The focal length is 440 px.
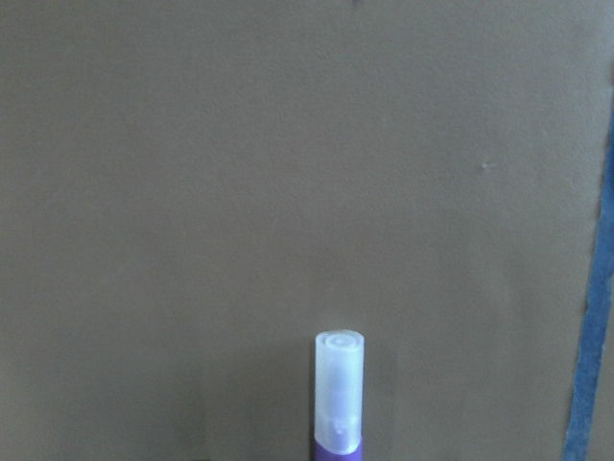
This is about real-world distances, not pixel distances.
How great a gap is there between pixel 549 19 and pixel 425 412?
13.5 cm

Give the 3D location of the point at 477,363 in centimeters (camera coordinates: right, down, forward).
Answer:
(5.9, 4.7, 15.6)

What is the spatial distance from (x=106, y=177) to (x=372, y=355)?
10.3 cm

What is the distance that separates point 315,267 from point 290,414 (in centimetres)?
5.3

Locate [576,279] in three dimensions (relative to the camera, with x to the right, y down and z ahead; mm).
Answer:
(93, 18, 153)

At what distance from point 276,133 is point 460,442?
0.127 metres

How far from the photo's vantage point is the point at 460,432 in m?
0.160

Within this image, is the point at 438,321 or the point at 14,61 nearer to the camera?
the point at 14,61

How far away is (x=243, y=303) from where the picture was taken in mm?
144

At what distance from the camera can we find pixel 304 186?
139 mm

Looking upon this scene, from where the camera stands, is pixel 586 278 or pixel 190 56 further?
pixel 586 278

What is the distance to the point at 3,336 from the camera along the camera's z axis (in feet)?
0.457

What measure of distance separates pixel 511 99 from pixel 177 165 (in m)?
0.107

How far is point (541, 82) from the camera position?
0.459 feet

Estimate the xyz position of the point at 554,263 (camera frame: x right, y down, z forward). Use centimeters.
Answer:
(8.4, 1.2, 15.1)

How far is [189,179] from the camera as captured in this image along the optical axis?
13.6 centimetres

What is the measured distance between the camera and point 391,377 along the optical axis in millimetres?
154

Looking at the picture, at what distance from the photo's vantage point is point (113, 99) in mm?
130

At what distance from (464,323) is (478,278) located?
1.6cm

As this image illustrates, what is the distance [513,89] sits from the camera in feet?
0.458

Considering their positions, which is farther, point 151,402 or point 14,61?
point 151,402
